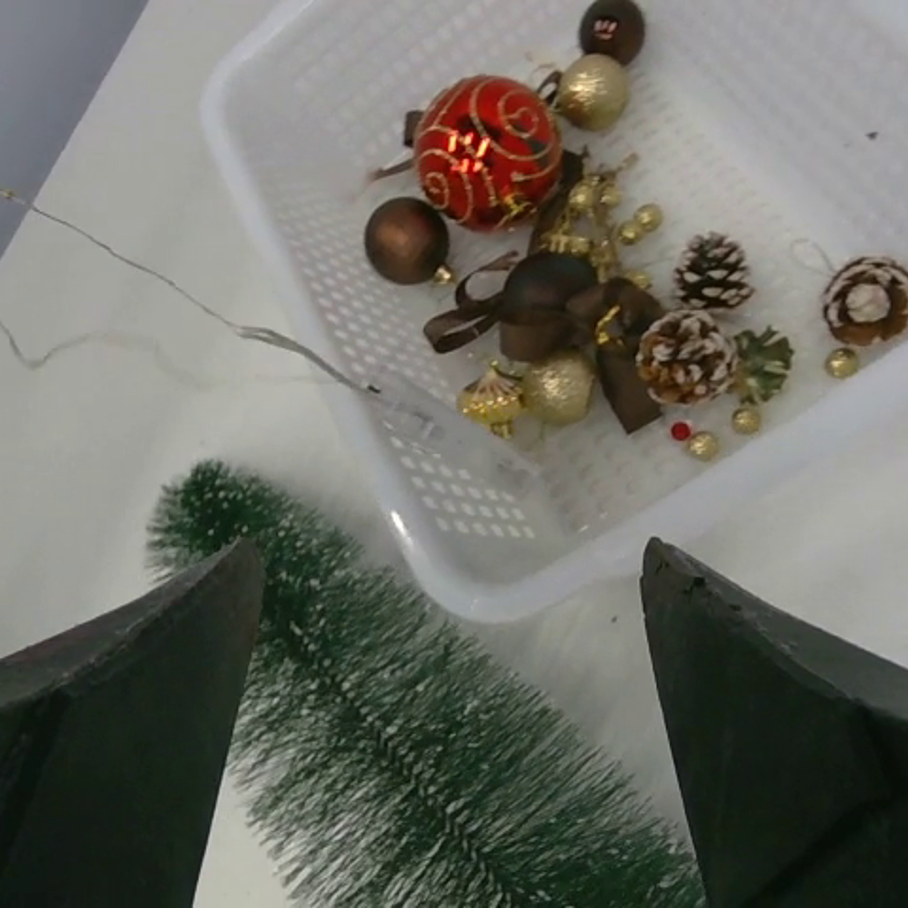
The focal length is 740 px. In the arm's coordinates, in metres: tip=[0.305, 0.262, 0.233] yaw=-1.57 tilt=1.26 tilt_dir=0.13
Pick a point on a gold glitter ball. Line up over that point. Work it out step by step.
Gold glitter ball: pixel (842, 358)
Where the gripper would land: (632, 659)
Gap right in the picture ≈ 0.105 m
Gap up in the picture ≈ 0.122 m
Picture right, in the arm's axes = (cos(yaw), sin(yaw)) = (cos(-1.57), sin(-1.57)) = (0.001, -1.000)
Picture up, in the arm's axes = (-sin(yaw), cos(yaw)) = (1.000, 0.001)
Move = gap right × picture right + gap up × picture up = 0.105 × (0.001, -1.000) + 0.122 × (1.000, 0.001) = (0.122, -0.105) m
Target = tip + move = (0.305, 0.262) + (0.122, -0.105) = (0.427, 0.157) m
Distance to move = √(0.122² + (-0.105)²) = 0.161 m
Already lined up (within 0.02 m)? 0.161 ≥ 0.02, so no
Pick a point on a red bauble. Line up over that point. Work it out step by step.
Red bauble: pixel (485, 142)
Where the gripper would land: (632, 659)
Gap right in the picture ≈ -0.038 m
Gap up in the picture ≈ 0.233 m
Picture right, in the arm's axes = (cos(yaw), sin(yaw)) = (cos(-1.57), sin(-1.57)) = (0.001, -1.000)
Picture up, in the arm's axes = (-sin(yaw), cos(yaw)) = (1.000, 0.001)
Move = gap right × picture right + gap up × picture up = -0.038 × (0.001, -1.000) + 0.233 × (1.000, 0.001) = (0.233, 0.038) m
Target = tip + move = (0.305, 0.262) + (0.233, 0.038) = (0.538, 0.300) m
Distance to move = √(0.233² + 0.038²) = 0.236 m
Already lined up (within 0.02 m)? 0.236 ≥ 0.02, so no
